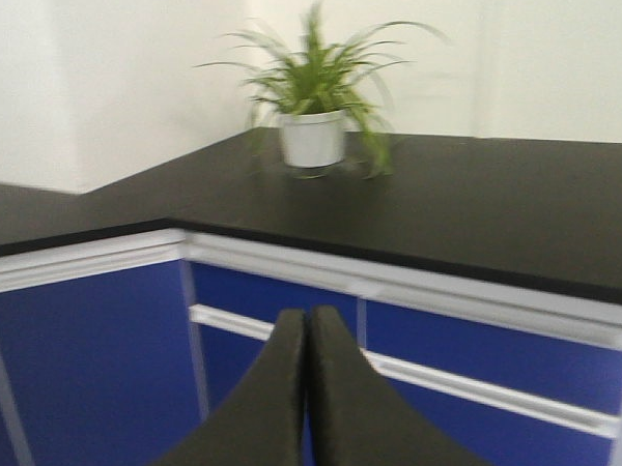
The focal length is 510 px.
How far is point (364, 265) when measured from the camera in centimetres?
79.7

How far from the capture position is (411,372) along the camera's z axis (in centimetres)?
83.7

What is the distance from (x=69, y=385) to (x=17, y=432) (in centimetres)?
14.9

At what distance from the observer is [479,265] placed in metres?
0.699

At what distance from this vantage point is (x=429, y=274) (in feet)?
2.447

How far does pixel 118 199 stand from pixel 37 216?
0.478 ft

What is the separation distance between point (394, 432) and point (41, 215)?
40.33 inches

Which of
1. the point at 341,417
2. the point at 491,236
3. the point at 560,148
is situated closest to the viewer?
the point at 341,417

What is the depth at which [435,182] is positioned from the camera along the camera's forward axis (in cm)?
101.3

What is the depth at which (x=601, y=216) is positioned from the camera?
80.5 centimetres

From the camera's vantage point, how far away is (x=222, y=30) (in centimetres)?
143.1

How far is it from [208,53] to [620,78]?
40.83 inches

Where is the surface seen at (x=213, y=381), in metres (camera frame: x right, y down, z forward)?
(-0.208, 0.316, 1.100)

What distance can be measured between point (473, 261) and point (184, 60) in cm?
97.0

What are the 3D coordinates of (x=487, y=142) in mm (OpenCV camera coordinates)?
(447, -230, 1292)

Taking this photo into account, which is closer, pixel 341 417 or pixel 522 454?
pixel 341 417

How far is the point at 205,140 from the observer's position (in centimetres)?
144.2

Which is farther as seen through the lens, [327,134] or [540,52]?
[540,52]

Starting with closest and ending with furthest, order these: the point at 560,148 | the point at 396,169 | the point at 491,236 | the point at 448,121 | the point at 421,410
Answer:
the point at 491,236 < the point at 421,410 < the point at 396,169 < the point at 560,148 < the point at 448,121

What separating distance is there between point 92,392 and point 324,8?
1.141 m

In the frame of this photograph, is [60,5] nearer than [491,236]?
No

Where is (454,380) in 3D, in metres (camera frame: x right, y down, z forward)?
(0.221, 0.228, 0.801)

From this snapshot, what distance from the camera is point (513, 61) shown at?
4.206 feet
